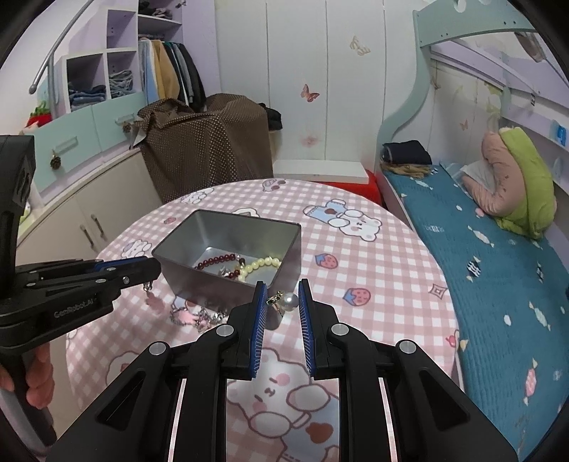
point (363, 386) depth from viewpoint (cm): 5.0
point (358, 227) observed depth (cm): 33.7
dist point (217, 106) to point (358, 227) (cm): 124.7
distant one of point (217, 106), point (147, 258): point (217, 106)
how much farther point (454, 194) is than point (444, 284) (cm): 78.1
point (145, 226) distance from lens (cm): 38.1
